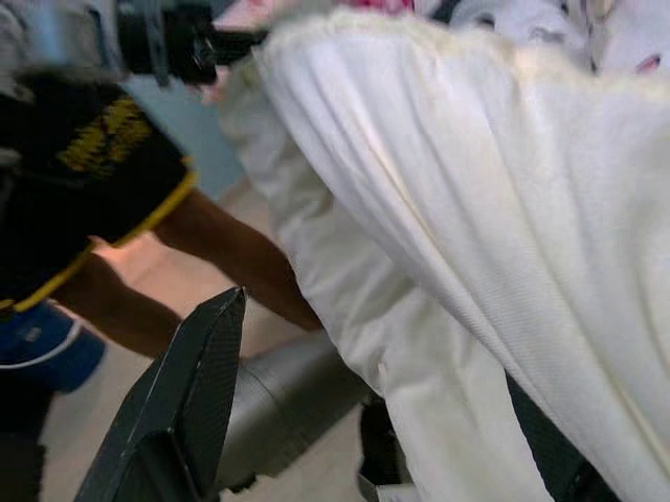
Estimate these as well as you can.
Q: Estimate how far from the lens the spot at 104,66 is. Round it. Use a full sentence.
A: The z-distance from the camera to the spot at 104,66 is 28 cm.
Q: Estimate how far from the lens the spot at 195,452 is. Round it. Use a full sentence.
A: The z-distance from the camera to the spot at 195,452 is 7 cm.
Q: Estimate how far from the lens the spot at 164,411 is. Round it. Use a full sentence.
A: The z-distance from the camera to the spot at 164,411 is 7 cm.
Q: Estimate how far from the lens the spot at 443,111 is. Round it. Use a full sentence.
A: The z-distance from the camera to the spot at 443,111 is 9 cm.
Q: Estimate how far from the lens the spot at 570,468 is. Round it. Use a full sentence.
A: The z-distance from the camera to the spot at 570,468 is 7 cm.
